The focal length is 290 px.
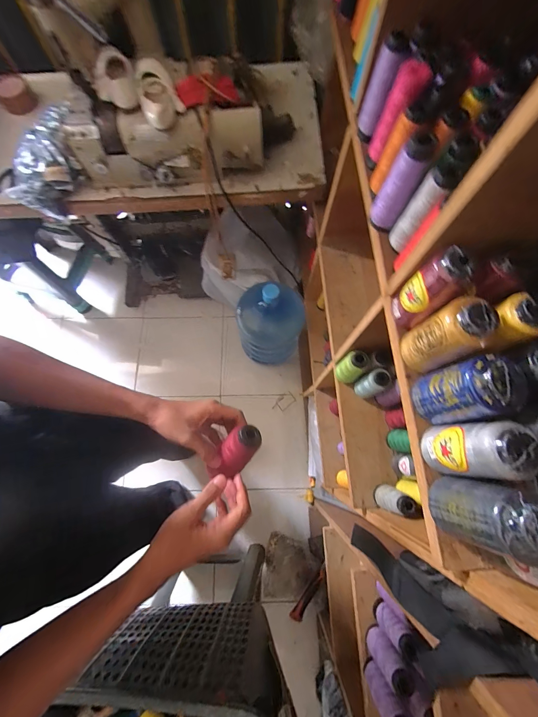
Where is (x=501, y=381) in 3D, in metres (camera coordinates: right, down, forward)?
(0.192, 0.019, 0.238)

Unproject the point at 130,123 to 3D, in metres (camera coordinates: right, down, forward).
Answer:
(-0.320, -0.543, 0.664)

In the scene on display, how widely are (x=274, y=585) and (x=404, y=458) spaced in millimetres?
903

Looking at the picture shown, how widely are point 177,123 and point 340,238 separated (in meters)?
0.46

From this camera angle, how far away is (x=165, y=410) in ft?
1.24

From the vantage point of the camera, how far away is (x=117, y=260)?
147.8cm

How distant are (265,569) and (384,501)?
2.784 ft

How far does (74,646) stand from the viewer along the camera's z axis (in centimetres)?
27.5

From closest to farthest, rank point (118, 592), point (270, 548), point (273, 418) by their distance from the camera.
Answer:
point (118, 592), point (270, 548), point (273, 418)

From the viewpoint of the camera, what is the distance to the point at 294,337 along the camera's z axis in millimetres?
1108

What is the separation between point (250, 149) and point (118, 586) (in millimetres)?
879

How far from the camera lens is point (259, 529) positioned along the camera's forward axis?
1.16m

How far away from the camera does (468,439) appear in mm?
259

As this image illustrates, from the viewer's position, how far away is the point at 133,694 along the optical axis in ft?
1.44

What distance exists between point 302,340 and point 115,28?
97.1 cm

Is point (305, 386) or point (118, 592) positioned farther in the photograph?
point (305, 386)

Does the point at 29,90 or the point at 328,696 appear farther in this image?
the point at 29,90

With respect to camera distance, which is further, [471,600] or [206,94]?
[206,94]

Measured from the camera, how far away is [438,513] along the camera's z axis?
30.7 cm

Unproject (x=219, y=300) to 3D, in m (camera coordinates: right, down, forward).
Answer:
(-0.248, -0.287, 1.430)

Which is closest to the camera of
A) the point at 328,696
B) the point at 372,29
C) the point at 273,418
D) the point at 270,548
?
the point at 372,29

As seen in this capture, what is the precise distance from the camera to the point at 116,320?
4.674 feet

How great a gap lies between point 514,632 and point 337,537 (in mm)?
590
